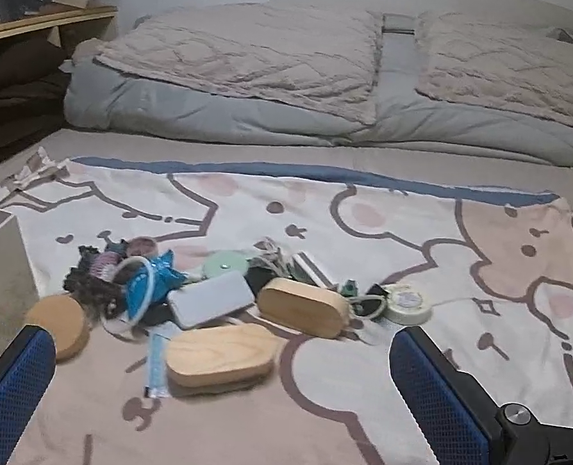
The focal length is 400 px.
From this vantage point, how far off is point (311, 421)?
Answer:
27.8 centimeters
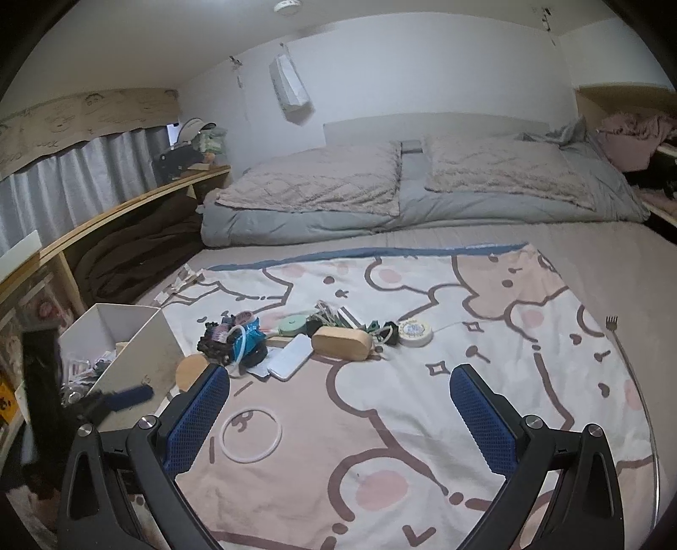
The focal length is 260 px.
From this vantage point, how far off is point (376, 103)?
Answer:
96.2 centimeters
